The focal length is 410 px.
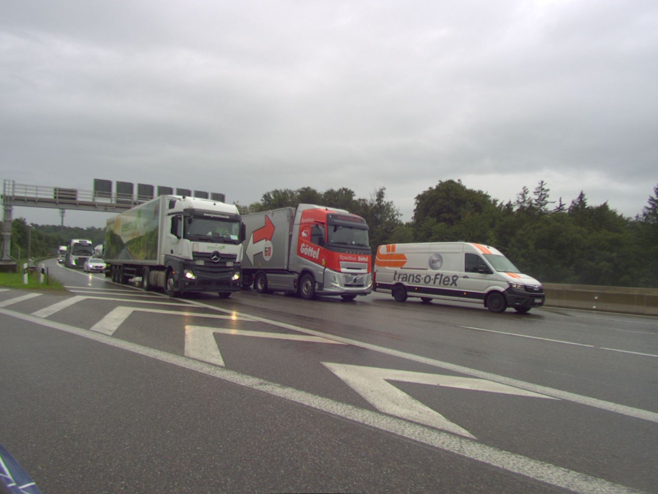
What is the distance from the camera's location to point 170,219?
52.1ft

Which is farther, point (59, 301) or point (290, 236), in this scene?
point (290, 236)

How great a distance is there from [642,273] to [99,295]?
277 feet

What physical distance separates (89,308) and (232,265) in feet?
20.3

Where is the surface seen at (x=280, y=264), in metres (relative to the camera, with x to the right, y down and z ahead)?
(-2.14, 0.76, 18.15)

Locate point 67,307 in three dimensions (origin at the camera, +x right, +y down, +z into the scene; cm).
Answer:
(-666, 149, 1029)

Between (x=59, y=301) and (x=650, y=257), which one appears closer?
(x=59, y=301)

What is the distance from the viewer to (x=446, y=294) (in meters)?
16.2

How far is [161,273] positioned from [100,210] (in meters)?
26.0

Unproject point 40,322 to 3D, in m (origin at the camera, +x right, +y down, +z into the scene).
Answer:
(-5.81, 1.48, 8.13)

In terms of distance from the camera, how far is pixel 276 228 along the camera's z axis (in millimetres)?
18743

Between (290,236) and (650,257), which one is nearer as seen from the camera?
(290,236)

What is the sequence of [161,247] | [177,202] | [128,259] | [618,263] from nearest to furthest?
[177,202], [161,247], [128,259], [618,263]

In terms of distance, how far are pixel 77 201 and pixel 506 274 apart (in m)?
36.4

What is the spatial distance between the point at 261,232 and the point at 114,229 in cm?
1091

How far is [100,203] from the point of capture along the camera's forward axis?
122 feet

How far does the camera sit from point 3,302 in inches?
450

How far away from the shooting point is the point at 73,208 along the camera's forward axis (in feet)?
119

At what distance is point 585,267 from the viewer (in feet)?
260

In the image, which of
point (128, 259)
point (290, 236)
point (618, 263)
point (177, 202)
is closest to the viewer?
point (177, 202)

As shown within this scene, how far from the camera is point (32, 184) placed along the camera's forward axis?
34092mm

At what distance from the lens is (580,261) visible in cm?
7617

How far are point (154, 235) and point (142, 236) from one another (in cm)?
198
